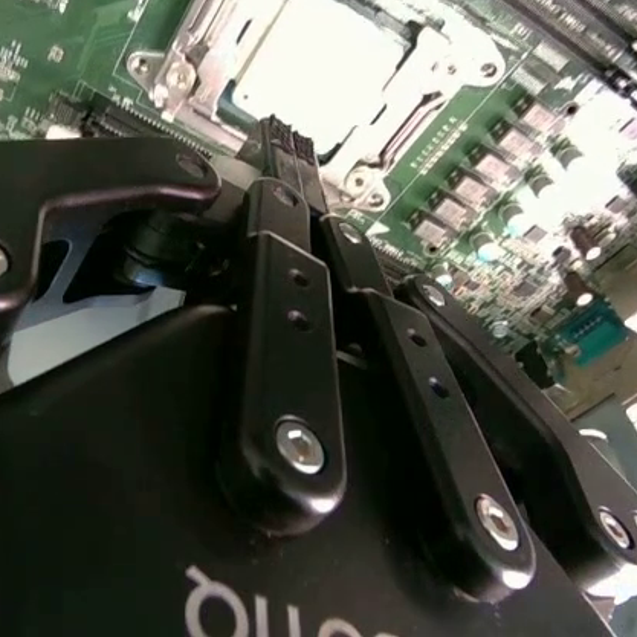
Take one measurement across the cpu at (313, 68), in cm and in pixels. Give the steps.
Real span: about 4.2 cm
Opposite edges: (264, 39), (378, 108)
Span in pixels = sqrt((378 - 264)^2 + (108 - 39)^2) = 133 px
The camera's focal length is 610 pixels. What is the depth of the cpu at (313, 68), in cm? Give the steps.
Depth = focal length * real span / span in pixels = 610 * 4.2 / 133 = 19.3 cm
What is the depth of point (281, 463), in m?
0.065
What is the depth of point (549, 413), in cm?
10.9
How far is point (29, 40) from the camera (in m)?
0.195
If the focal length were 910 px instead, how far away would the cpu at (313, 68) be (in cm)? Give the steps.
Depth = focal length * real span / span in pixels = 910 * 4.2 / 133 = 28.7 cm
